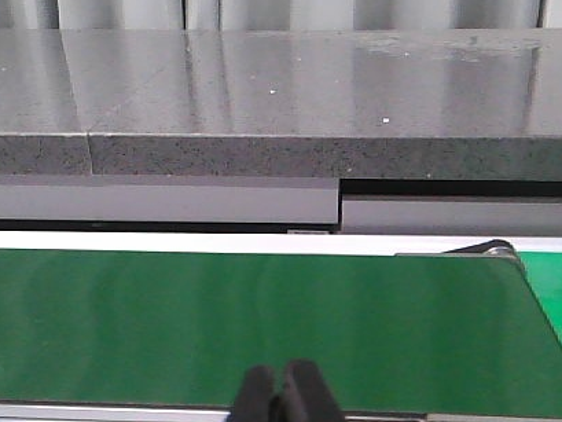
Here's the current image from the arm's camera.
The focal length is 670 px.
As for the spot at <250, 333> and the spot at <17, 30>, the farther away is the spot at <17, 30>.
The distance from the camera to the spot at <69, 298> is 38.1 cm.
In camera coordinates, the spot at <326, 309> has a depth of 36.6 cm.
Relative to the camera, the spot at <44, 403> sits at a depth of 30.0 cm.
